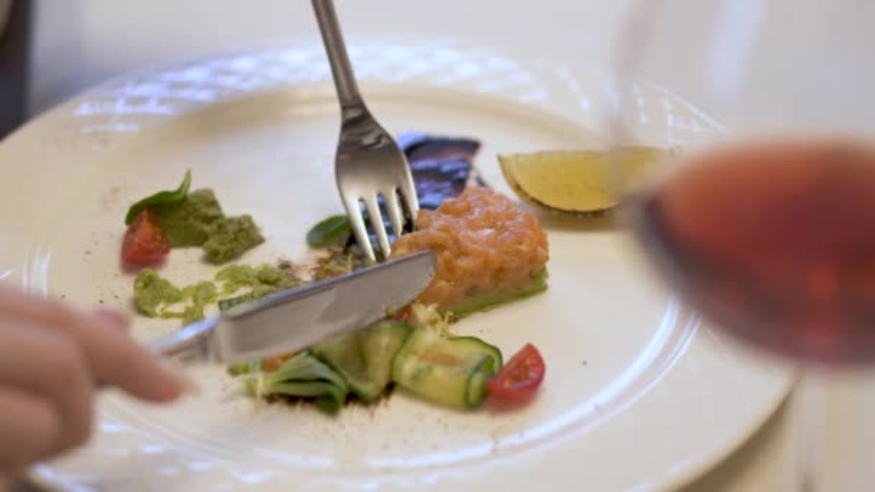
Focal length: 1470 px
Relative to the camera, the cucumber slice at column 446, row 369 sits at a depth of 53.0 centimetres.
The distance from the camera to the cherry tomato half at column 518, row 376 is 53.6 centimetres.
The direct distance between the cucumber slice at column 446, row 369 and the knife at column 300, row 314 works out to 5.9 centimetres.
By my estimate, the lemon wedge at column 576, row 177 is 64.2 centimetres from the camera.
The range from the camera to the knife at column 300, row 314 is 51.0 centimetres.
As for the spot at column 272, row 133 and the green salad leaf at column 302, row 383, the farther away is the spot at column 272, row 133.
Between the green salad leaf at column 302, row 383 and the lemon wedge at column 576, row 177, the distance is 17.6 centimetres.
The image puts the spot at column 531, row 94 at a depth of 71.9 centimetres.
